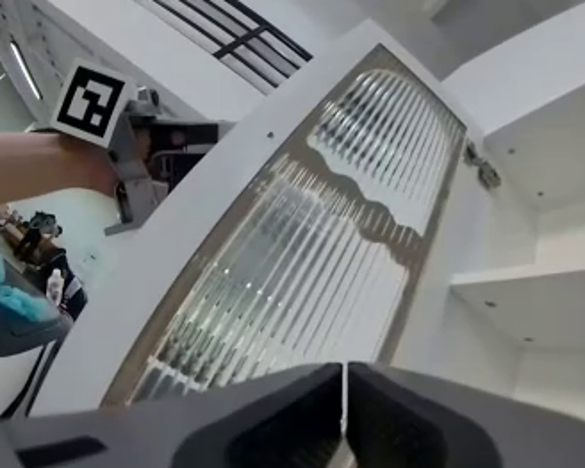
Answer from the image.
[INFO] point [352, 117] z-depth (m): 0.300
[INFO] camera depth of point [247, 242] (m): 0.233
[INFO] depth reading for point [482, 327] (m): 0.301
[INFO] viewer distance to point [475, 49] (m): 2.916
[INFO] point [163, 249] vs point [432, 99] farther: point [432, 99]
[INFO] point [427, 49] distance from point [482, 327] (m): 4.018
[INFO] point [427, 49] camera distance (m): 2.902
